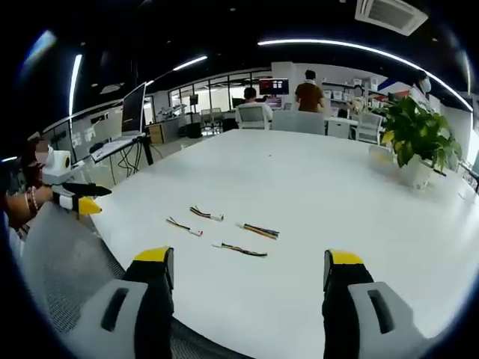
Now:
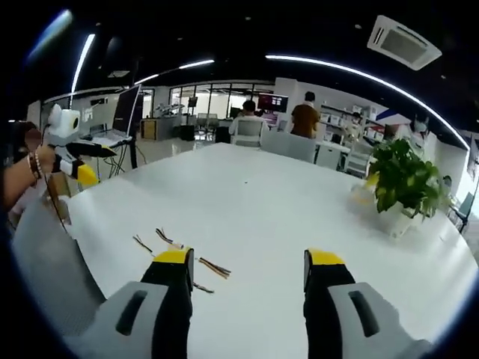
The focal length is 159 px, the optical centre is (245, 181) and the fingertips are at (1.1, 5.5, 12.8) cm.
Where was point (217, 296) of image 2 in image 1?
[268, 258]
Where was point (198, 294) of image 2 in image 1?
[248, 259]
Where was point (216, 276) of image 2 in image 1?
[265, 239]
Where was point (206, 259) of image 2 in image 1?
[251, 225]
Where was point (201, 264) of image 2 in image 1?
[246, 230]
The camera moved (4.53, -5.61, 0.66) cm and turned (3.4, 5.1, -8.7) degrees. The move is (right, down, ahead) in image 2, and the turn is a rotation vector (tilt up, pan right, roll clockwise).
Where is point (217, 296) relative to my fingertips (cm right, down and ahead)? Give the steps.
Same point in image 1: (268, 258)
Lens distortion: too large to triangulate
Estimated depth ~ 21.4 cm
Right of the camera ~ -4.7 cm
Down from the camera ~ 19.4 cm
From the fingertips = (right, down, depth) - fingertips = (-4.7, 19.4, 21.4) - (1.1, 5.5, 12.8) = (-5.8, 13.9, 8.6) cm
Would the fingertips close on that exact spot? no
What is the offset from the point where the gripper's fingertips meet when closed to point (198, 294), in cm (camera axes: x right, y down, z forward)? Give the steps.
Same point in image 1: (248, 259)
Lens distortion: too large to triangulate
Estimated depth ~ 21.2 cm
Right of the camera ~ -8.0 cm
Down from the camera ~ 19.2 cm
From the fingertips = (right, down, depth) - fingertips = (-8.0, 19.2, 21.2) - (1.1, 5.5, 12.8) = (-9.1, 13.7, 8.4) cm
Would the fingertips close on that exact spot? no
